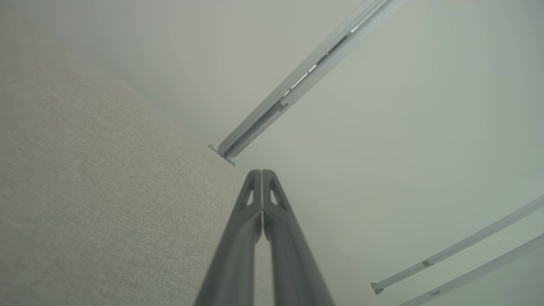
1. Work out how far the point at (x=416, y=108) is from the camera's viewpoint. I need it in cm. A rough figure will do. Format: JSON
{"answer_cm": 72}
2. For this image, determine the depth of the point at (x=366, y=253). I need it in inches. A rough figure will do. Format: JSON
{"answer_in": 40}
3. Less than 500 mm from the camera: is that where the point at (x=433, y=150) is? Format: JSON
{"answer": false}
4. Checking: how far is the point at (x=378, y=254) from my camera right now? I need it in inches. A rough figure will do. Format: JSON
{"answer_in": 40}
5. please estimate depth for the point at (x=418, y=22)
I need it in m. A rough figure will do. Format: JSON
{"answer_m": 0.61}
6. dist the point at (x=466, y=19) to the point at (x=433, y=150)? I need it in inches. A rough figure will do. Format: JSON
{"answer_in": 16}
